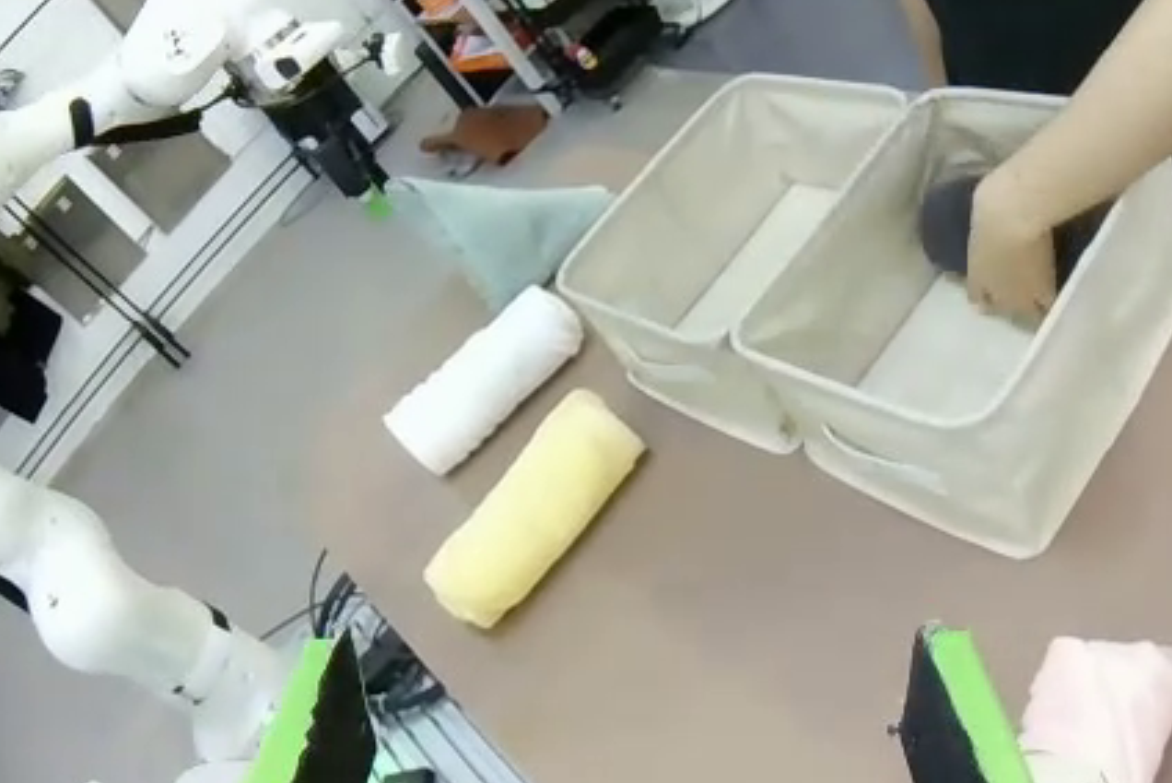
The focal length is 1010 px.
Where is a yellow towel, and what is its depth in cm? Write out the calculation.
Position in the image: (579, 455)
Endpoints: (451, 613), (612, 416)
Span in pixels = sqrt((612 - 451)^2 + (613 - 416)^2) = 254 px
True span ≈ 21.0 cm
Distance from the camera = focal length * true span / span in pixels = 1010 * 21.0 / 254 = 83.5 cm
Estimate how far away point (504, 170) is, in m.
3.386
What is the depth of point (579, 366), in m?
1.004
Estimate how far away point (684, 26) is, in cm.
326.3
